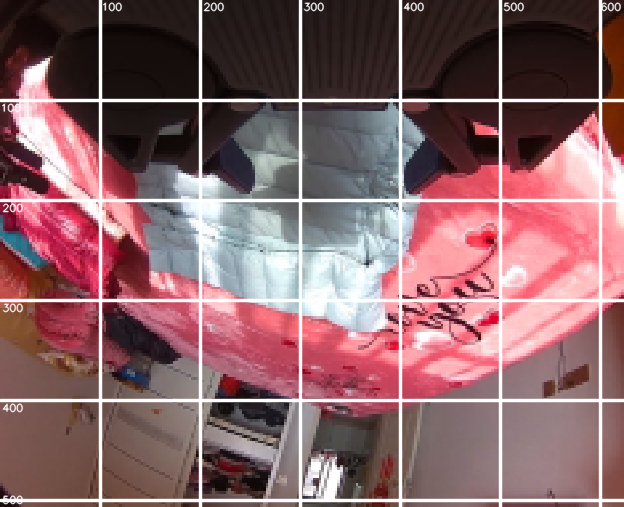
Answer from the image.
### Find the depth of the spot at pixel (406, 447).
Around 83.9 inches

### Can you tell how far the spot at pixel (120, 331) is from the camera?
Around 44.5 inches

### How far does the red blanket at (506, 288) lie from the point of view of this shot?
Around 15.0 inches

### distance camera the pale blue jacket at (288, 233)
Around 14.6 inches

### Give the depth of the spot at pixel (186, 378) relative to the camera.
Around 87.4 inches

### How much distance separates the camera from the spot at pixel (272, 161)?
Around 11.6 inches

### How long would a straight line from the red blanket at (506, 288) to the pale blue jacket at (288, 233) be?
Around 13.0 inches

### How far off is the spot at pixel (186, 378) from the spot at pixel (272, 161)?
Around 100.8 inches

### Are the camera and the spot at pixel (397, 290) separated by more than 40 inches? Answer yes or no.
No

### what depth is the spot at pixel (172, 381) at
Around 85.3 inches

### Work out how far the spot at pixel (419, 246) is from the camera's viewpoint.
Around 14.2 inches

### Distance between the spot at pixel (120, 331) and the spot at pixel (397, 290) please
Around 53.5 inches

